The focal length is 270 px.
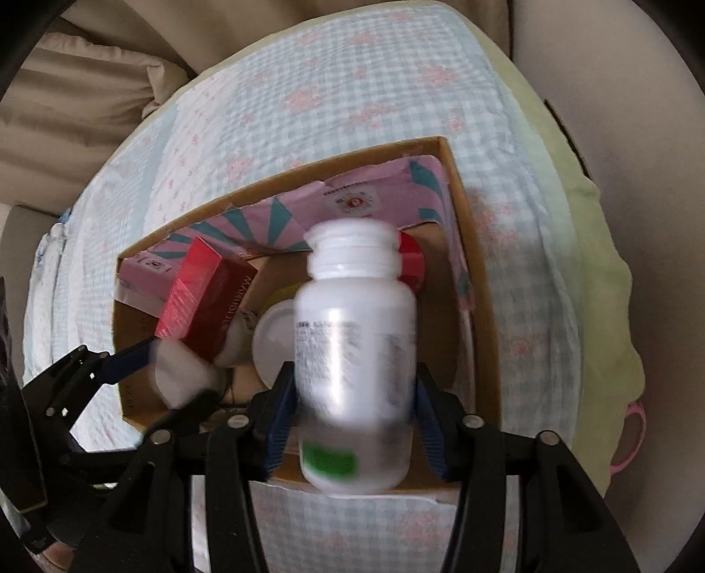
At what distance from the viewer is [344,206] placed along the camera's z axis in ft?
0.517

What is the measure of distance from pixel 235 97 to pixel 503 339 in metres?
0.477

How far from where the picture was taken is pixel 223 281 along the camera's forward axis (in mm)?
165

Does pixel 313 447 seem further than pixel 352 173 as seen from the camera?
No

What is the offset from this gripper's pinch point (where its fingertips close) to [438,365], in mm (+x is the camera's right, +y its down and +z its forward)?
(59, 8, 52)

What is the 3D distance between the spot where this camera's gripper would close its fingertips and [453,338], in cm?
8.6

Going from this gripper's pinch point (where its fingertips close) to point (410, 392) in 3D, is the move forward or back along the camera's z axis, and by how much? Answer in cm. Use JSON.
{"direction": "back", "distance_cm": 2.8}

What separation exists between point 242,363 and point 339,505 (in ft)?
0.502

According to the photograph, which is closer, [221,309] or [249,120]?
[221,309]

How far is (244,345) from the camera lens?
0.659 feet

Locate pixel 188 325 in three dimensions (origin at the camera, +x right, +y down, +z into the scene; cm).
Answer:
(-11.1, 1.6, 15.9)

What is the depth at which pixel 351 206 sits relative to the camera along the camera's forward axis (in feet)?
0.524

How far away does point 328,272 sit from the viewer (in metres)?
0.099

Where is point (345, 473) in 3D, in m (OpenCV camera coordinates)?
(-0.003, 0.065, 0.088)

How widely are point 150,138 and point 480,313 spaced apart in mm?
707

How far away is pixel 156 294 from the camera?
0.771 ft

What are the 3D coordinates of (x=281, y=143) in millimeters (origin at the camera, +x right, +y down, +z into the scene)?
(-79, -175, 256)

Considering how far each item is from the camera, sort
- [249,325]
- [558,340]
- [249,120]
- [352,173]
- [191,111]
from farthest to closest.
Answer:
[191,111] > [249,120] > [249,325] > [558,340] > [352,173]

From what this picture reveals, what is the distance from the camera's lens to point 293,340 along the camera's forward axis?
16.7 cm

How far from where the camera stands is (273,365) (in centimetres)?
17.1

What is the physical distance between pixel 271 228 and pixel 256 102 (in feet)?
0.872

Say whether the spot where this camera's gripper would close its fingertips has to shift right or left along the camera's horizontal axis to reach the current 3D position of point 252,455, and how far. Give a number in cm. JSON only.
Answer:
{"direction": "left", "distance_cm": 3.1}

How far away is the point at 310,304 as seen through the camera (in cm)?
9.8

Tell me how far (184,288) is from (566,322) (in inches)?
10.74

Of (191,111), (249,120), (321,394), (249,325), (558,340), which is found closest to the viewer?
(321,394)

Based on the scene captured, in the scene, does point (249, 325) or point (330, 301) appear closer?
point (330, 301)

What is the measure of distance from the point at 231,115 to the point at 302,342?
0.390 metres
